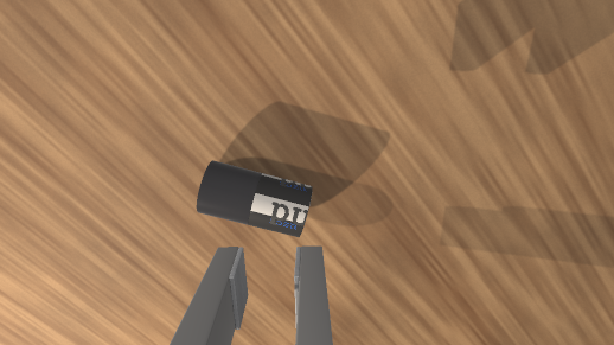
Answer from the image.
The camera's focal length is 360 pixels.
what is distance of the battery at pixel x=254, y=198 to the camera
around 16.1 centimetres
Under 9 centimetres from the camera, pixel x=445, y=13? Return a boolean.
false
Are the camera and pixel x=55, y=166 separated by more than 40 centimetres? Return a boolean.
false
Pick the farther one: pixel x=120, y=282 or pixel x=130, y=30.
pixel x=120, y=282
How far is pixel x=17, y=190 from where the picture was taken?
around 19.3 centimetres
If I'm looking through this camera, how far away is pixel x=517, y=2?
around 14.8 centimetres
is pixel x=460, y=240 closer than 40 centimetres to the camera
Return a boolean.
true
